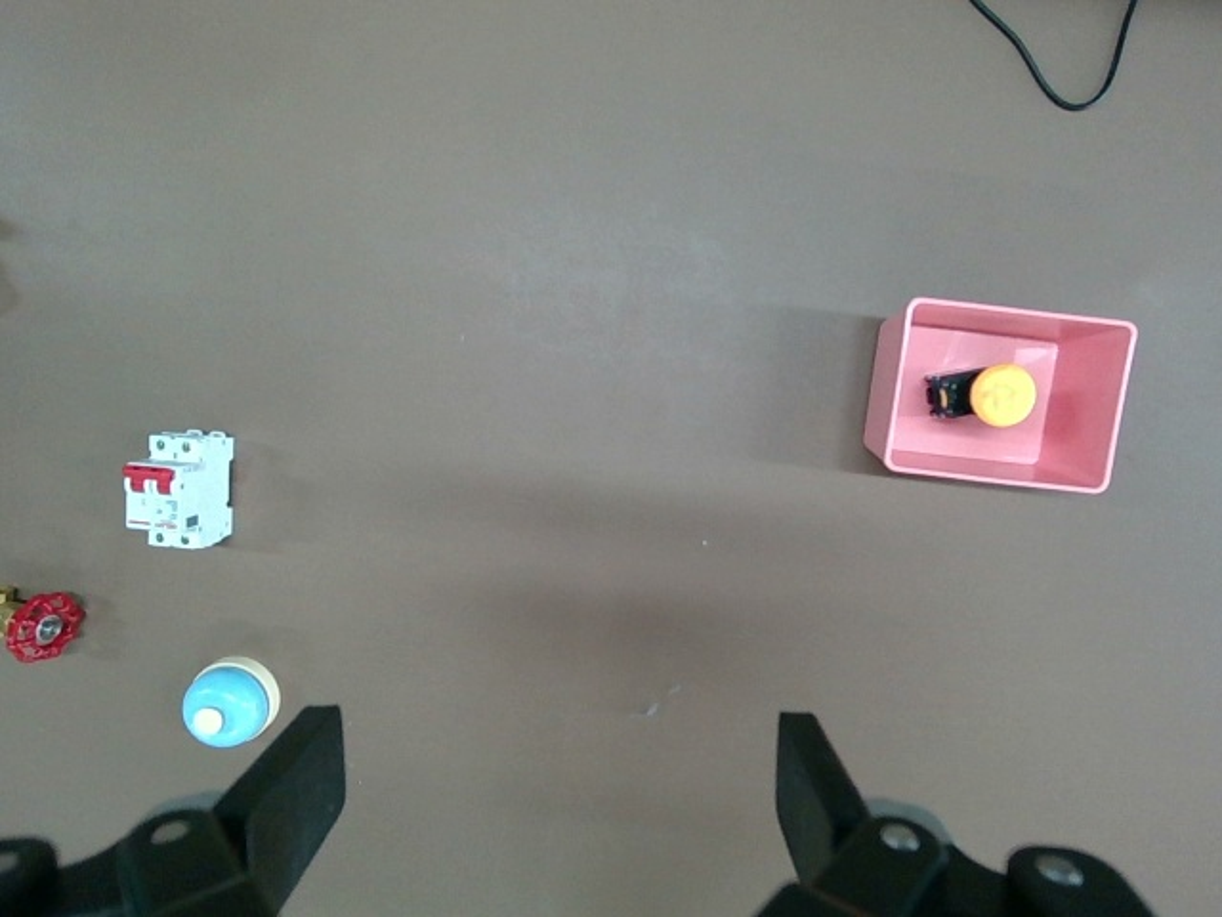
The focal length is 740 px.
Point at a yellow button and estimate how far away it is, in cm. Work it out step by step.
Pixel: (1003, 390)
Edges: (970, 395), (1035, 395)
Size in the image = 1035 - 970 = 65 px
True size ≈ 4.1 cm
Distance = focal length · true size / size in the image = 740 · 4.1 / 65 = 46.7 cm
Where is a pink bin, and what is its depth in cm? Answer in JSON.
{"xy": [1075, 354], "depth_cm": 50.3}
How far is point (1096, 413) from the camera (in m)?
0.479
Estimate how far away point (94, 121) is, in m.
0.518
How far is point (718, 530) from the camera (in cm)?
54.4
